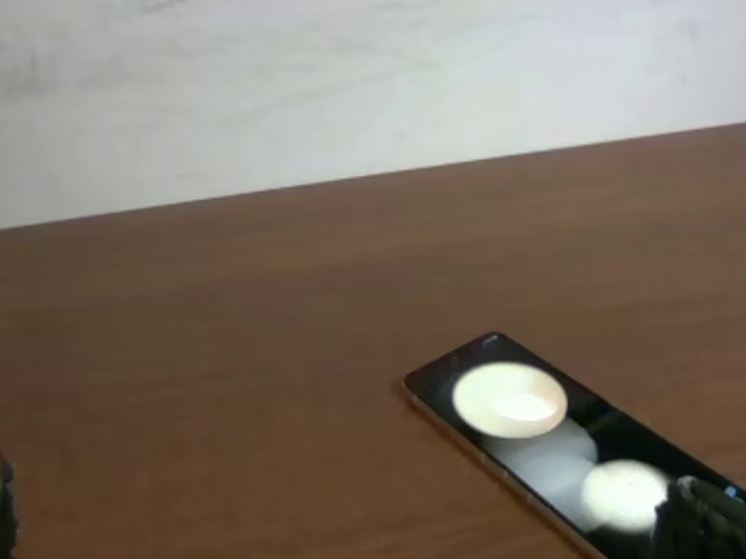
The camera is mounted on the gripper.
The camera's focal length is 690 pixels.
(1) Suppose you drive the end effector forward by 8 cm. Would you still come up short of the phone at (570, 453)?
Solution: yes
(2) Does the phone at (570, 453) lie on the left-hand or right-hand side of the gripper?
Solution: Right, no doubt.
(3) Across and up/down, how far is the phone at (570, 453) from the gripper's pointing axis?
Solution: Go 10.3 cm right and 14.5 cm down.
